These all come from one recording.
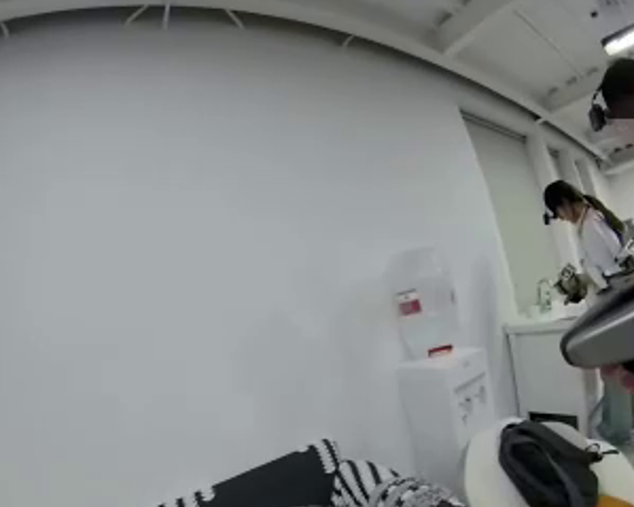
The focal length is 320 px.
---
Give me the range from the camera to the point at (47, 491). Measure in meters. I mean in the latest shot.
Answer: 0.601
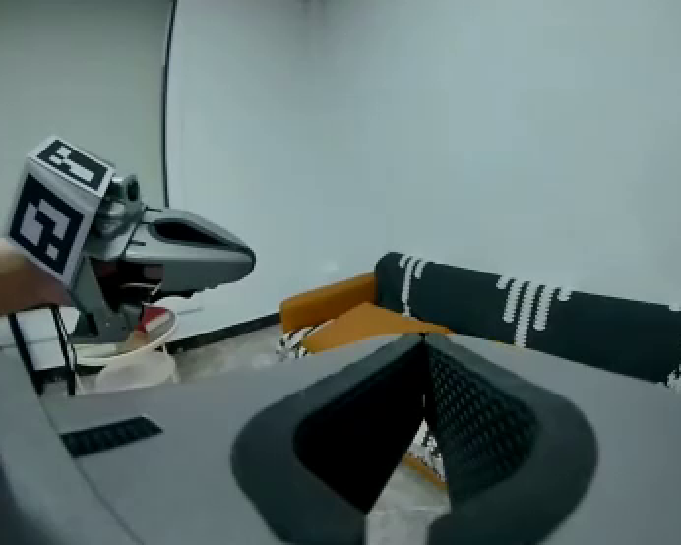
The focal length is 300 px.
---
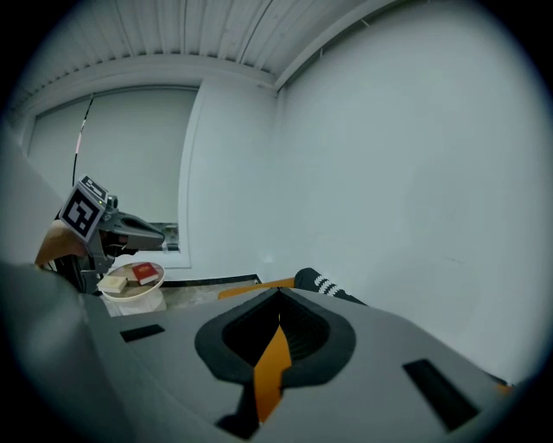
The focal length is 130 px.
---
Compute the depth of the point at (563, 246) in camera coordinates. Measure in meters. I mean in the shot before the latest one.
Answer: 0.867
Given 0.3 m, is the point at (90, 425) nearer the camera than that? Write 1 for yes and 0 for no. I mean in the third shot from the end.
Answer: 0
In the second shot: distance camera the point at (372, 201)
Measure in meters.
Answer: 1.725
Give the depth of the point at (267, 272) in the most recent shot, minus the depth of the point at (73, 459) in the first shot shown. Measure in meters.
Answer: 0.810
